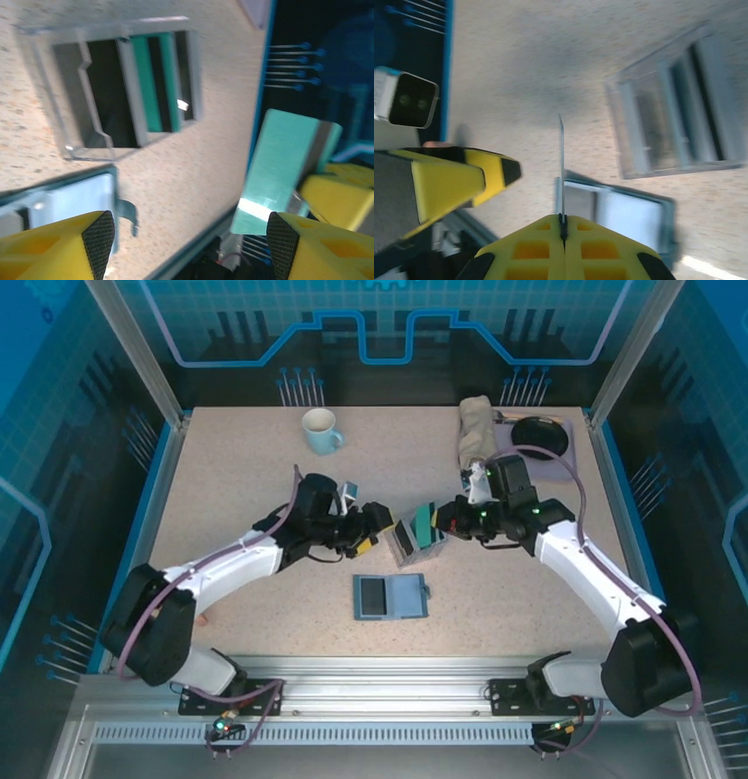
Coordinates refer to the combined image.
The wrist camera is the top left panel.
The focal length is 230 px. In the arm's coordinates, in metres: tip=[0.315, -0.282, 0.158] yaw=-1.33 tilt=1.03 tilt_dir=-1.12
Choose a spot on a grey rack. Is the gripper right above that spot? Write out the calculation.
Grey rack: at (125, 87)
Spot straight below the gripper: (23, 155)
Gap right in the image ≈ 0.055 m
Gap up in the image ≈ 0.049 m
Image right, in the arm's axes = (cos(yaw), sin(yaw)) = (cos(-1.33), sin(-1.33)) = (0.238, -0.971)
Image up, in the arm's axes = (-sin(yaw), cos(yaw)) = (0.971, 0.238)
Move = gap right × image right + gap up × image up = 0.055 × (0.238, -0.971) + 0.049 × (0.971, 0.238) = (0.061, -0.042) m
Target = tip + move = (0.315, -0.282) + (0.061, -0.042) = (0.376, -0.324) m
Distance to move = √(0.061² + (-0.042)²) = 0.074 m
Lined up (within 0.02 m)? 0.074 ≥ 0.02, so no
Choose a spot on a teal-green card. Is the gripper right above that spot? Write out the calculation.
Teal-green card: at (153, 81)
Spot straight below the gripper: (23, 155)
Gap right in the image ≈ 0.089 m
Gap up in the image ≈ 0.051 m
Image right, in the arm's axes = (cos(yaw), sin(yaw)) = (cos(-1.33), sin(-1.33)) = (0.238, -0.971)
Image up, in the arm's axes = (-sin(yaw), cos(yaw)) = (0.971, 0.238)
Move = gap right × image right + gap up × image up = 0.089 × (0.238, -0.971) + 0.051 × (0.971, 0.238) = (0.071, -0.074) m
Target = tip + move = (0.315, -0.282) + (0.071, -0.074) = (0.386, -0.356) m
Distance to move = √(0.071² + (-0.074)²) = 0.103 m
Lined up (within 0.02 m)? 0.103 ≥ 0.02, so no
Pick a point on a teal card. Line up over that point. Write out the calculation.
Teal card: at (280, 168)
Spot straight below the gripper: (23, 155)
Gap right in the image ≈ 0.073 m
Gap up in the image ≈ 0.002 m
Image right, in the arm's axes = (cos(yaw), sin(yaw)) = (cos(-1.33), sin(-1.33)) = (0.238, -0.971)
Image up, in the arm's axes = (-sin(yaw), cos(yaw)) = (0.971, 0.238)
Move = gap right × image right + gap up × image up = 0.073 × (0.238, -0.971) + 0.002 × (0.971, 0.238) = (0.019, -0.070) m
Target = tip + move = (0.315, -0.282) + (0.019, -0.070) = (0.334, -0.352) m
Distance to move = √(0.019² + (-0.070)²) = 0.073 m
Lined up before moving (within 0.02 m)? 0.073 ≥ 0.02, so no
